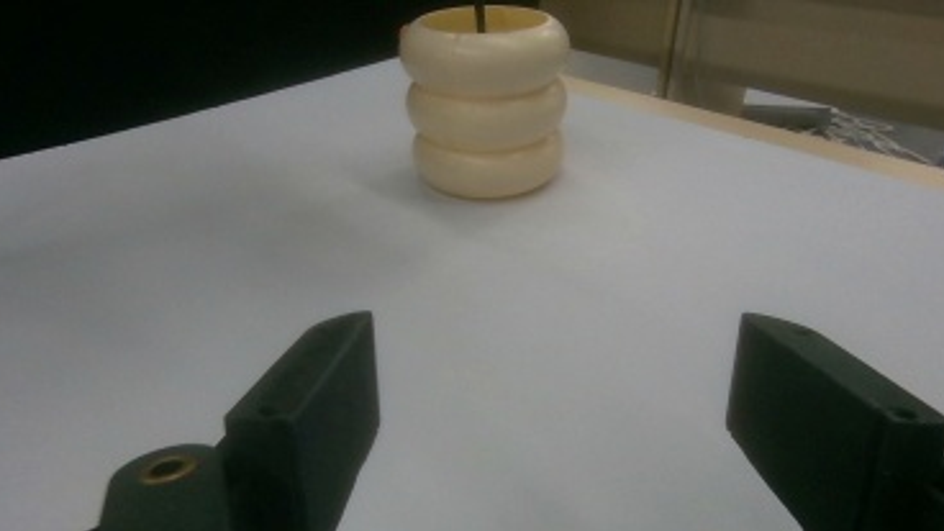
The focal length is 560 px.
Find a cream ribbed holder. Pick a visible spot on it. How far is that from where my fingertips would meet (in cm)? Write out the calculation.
Where the fingertips would meet: at (546, 340), depth: about 11.2 cm
Cream ribbed holder: at (486, 103), depth: about 31.8 cm
Forward = object depth - fingertip depth = 31.8 - 11.2 = 20.6 cm
Right of the fingertips: about -1.8 cm
Down from the fingertips: about -12.3 cm
Straight-line distance = sqrt(forward^2 + right^2 + down^2) = sqrt(20.6^2 + (-1.8)^2 + (-12.3)^2) = 24.1 cm
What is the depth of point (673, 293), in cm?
28.3
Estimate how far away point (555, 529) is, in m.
0.184
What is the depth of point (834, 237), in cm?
32.3
